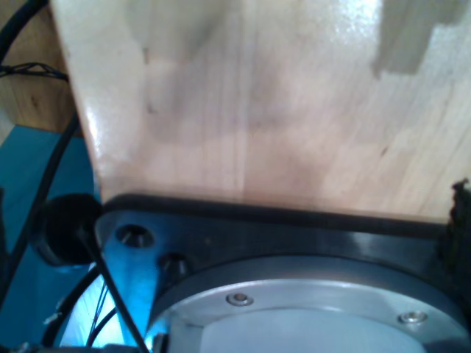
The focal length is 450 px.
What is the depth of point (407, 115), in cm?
10.6
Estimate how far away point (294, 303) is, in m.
0.14
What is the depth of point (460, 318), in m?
0.14
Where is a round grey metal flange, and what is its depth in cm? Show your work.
Position in the image: (378, 294)
Endpoints: (166, 292), (458, 308)
Size in the image = sqrt((458 - 166)**2 + (308 - 292)**2) = 292 px
Actual size ~ 9.2 cm
Distance from the camera = focal length * actual size / size in the image = 450 * 9.2 / 292 = 14.2 cm
